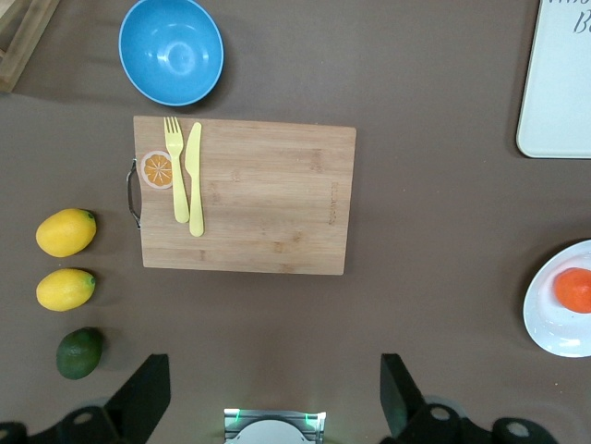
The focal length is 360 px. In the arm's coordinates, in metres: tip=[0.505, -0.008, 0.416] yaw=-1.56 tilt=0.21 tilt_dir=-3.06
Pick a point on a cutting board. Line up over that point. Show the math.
Cutting board: pixel (275, 179)
Where the gripper would land: (287, 187)
Offset right in the image ~ -0.017 m
Offset up in the image ~ 0.012 m
Image right, in the arm's axes = (cos(yaw), sin(yaw)) = (cos(-1.56), sin(-1.56)) = (0.011, -1.000)
Image up, in the arm's axes = (-sin(yaw), cos(yaw)) = (1.000, 0.011)
Move = offset right * image right + offset up * image up = -0.017 * (0.011, -1.000) + 0.012 * (1.000, 0.011) = (0.012, 0.017) m
New position = tip + move = (0.505, -0.008) + (0.012, 0.017) = (0.517, 0.009) m
Length of the move = sqrt(0.012**2 + 0.017**2) = 0.021 m
Lined up before the move (within 0.02 m)? 0.021 >= 0.02, so no
